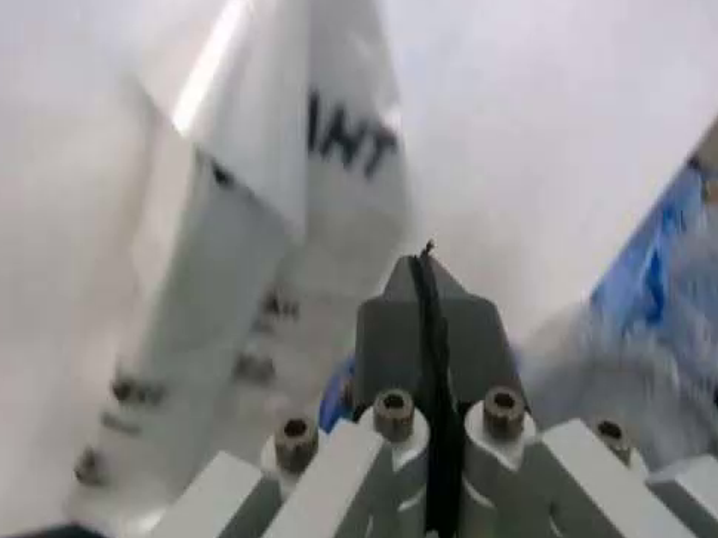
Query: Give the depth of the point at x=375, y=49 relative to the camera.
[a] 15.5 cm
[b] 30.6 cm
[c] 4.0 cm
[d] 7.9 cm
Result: [b]
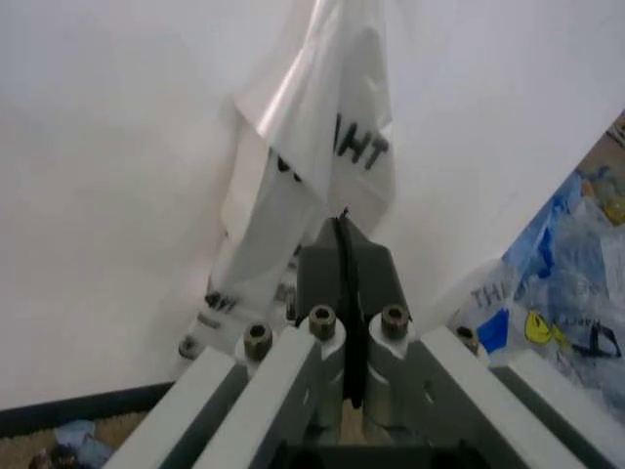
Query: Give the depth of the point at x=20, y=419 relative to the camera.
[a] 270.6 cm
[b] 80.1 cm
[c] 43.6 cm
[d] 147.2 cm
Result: [c]
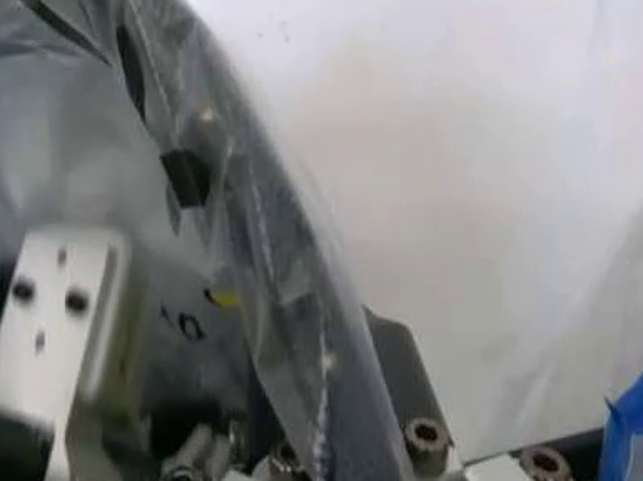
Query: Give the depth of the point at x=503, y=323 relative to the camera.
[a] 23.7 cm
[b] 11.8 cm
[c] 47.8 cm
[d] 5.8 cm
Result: [c]
